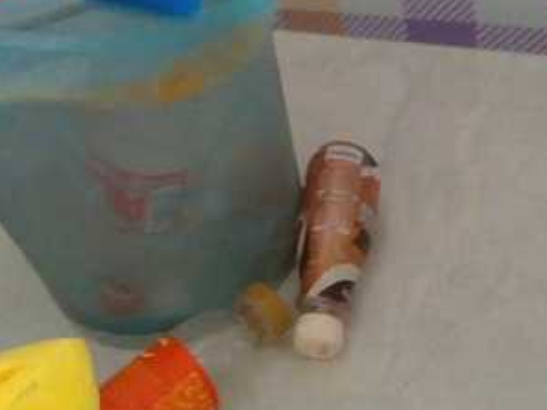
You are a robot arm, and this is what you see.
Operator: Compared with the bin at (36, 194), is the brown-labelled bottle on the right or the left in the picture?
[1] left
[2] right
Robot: [2] right
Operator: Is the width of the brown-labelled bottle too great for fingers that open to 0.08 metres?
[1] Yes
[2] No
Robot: [2] No
